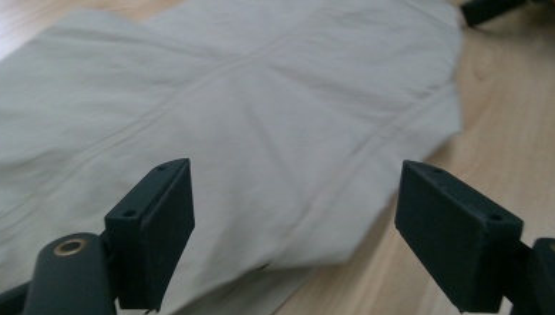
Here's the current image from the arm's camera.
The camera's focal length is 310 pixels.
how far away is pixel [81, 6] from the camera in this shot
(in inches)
10.5 in

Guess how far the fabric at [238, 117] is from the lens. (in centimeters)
19.9 cm

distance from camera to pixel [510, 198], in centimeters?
18.7 cm

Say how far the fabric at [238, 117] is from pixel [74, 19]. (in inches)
7.1 in

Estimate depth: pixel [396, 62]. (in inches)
9.2 in

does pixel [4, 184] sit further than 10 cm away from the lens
yes

